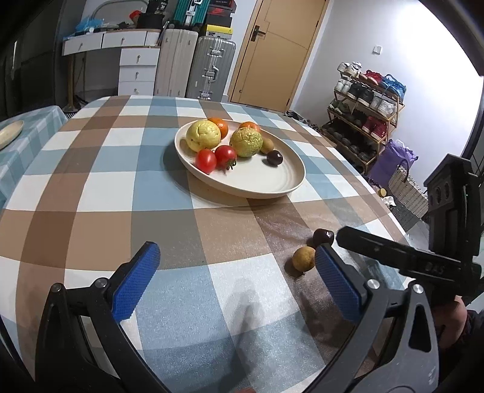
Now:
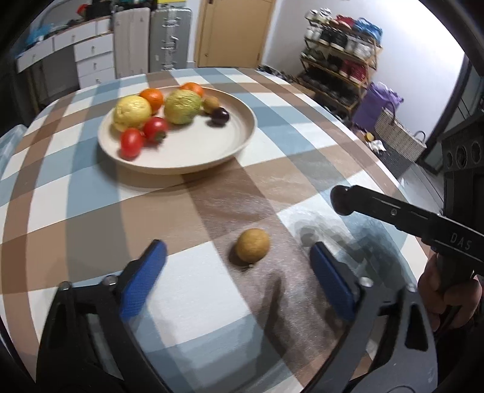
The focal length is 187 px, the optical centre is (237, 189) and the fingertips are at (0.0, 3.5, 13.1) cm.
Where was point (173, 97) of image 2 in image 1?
[244, 133]
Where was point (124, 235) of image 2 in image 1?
[198, 237]
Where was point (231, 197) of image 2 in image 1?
[285, 224]
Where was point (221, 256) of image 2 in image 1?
[280, 266]
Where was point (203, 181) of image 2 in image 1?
[264, 208]
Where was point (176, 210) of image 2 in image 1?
[243, 226]
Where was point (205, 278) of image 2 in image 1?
[268, 280]
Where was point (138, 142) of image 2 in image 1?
[213, 163]
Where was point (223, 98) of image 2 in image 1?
[275, 142]
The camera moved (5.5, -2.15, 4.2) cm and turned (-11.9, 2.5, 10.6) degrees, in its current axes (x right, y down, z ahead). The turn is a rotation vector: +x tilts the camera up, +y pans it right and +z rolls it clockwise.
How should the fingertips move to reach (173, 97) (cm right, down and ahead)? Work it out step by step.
Match in image 1: (244, 133)
Lens distortion: too large to triangulate
Estimated depth ≈ 19.5 cm
Right of the camera ≈ -7.6 cm
Down from the camera ≈ -11.0 cm
From the fingertips = (right, down, depth) - fingertips = (-7.6, -11.0, 19.5) - (0.0, 3.5, 13.1) = (-7.6, -14.5, 6.4) cm
Between the fingers? no
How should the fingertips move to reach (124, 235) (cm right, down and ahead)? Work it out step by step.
Match in image 1: (198, 237)
Lens distortion: too large to triangulate
Estimated depth ≈ 12.9 cm
Right of the camera ≈ -9.2 cm
Down from the camera ≈ 3.8 cm
From the fingertips = (right, down, depth) - fingertips = (-9.2, 3.8, 12.9) - (0.0, 3.5, 13.1) = (-9.2, 0.3, -0.2) cm
Between the fingers? no
